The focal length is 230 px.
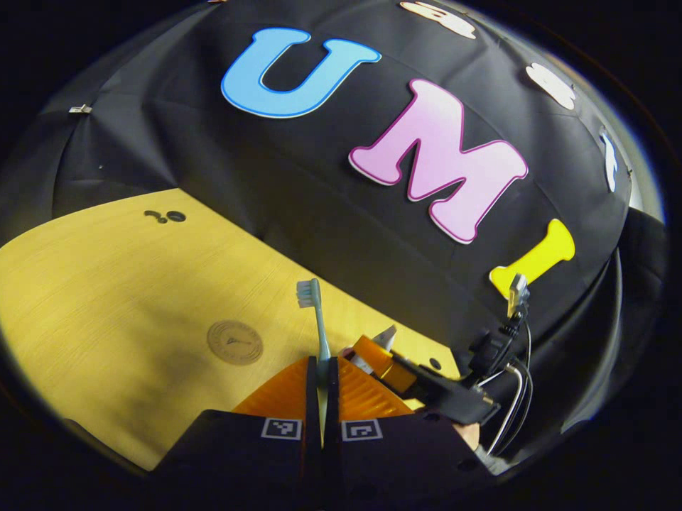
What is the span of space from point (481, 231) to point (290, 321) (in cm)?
49.7

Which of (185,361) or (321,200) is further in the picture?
(321,200)

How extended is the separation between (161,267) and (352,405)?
431 millimetres

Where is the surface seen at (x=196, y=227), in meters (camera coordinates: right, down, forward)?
(-0.375, -0.086, 0.502)

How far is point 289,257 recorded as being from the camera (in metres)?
0.635

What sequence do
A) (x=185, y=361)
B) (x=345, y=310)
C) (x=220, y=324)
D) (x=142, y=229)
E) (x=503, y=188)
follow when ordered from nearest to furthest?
(x=185, y=361) → (x=220, y=324) → (x=142, y=229) → (x=503, y=188) → (x=345, y=310)

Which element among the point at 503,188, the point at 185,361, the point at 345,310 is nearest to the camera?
the point at 185,361

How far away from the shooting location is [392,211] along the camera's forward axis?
0.492 metres

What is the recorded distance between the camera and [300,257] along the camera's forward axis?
625mm

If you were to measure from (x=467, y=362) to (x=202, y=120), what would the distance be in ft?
4.166

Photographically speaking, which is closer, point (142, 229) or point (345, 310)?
point (142, 229)

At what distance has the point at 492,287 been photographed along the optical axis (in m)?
0.553

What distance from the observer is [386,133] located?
1.297 ft

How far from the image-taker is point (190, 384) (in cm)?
20.4

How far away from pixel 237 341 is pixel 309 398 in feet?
0.963

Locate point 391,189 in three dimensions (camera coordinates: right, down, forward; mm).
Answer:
(109, -162, 462)

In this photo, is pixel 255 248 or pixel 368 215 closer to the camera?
pixel 368 215

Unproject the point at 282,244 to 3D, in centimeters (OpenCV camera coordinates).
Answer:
(-16.2, -3.5, 61.5)

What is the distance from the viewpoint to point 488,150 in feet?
1.217

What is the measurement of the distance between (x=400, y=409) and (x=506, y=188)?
1.821ft

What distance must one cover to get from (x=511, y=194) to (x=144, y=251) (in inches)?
32.44

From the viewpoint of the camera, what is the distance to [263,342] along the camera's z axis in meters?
0.351

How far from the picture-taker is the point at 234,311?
0.372 meters
